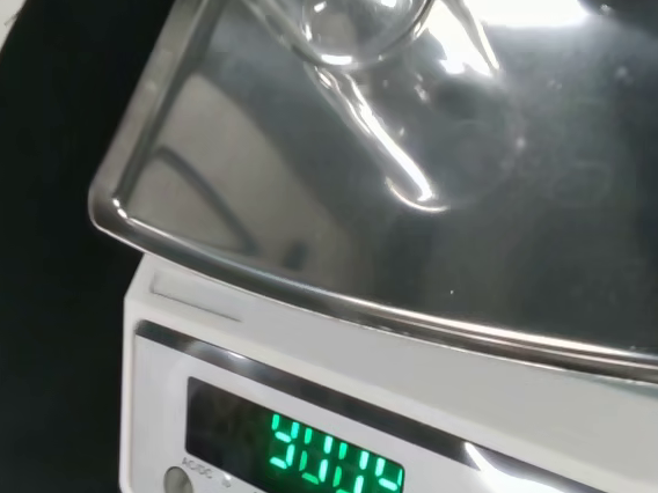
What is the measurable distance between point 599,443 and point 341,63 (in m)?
0.119

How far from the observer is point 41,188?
36.8cm

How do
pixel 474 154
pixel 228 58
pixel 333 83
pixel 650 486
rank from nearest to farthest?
pixel 650 486
pixel 474 154
pixel 333 83
pixel 228 58

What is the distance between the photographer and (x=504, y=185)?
0.531 ft

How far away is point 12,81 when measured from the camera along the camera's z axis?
415 mm

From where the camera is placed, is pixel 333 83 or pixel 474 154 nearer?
pixel 474 154

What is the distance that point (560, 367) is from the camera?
0.141 meters

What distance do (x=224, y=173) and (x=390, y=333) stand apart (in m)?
0.075

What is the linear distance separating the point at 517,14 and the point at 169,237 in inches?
4.33

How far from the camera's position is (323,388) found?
0.611ft

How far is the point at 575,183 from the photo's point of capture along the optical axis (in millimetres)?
154

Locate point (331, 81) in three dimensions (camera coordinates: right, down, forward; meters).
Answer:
(0.001, -0.046, 0.199)

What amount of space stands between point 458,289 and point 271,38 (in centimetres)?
10.4

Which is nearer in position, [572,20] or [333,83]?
[572,20]

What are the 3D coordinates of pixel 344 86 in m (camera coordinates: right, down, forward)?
(0.004, -0.044, 0.196)

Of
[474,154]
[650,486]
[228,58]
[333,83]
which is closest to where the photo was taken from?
[650,486]

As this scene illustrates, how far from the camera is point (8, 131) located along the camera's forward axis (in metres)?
0.400

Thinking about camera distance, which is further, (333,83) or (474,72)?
(333,83)

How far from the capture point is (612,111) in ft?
0.512

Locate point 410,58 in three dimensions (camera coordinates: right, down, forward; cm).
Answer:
(2.2, -5.0, 18.8)

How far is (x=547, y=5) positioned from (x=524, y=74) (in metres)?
0.019

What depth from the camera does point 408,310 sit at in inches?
6.30

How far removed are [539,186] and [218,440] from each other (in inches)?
4.73
